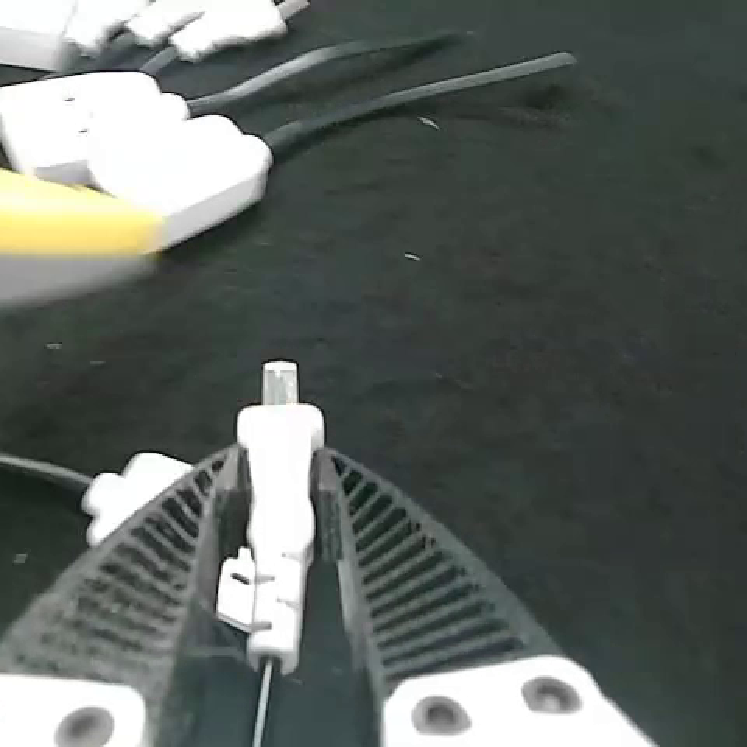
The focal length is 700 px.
The breadth of the white plug at column 196, row 171 is about 3.7 centimeters.
The scene depth at the white plug at column 196, row 171 is 21.4 centimeters.
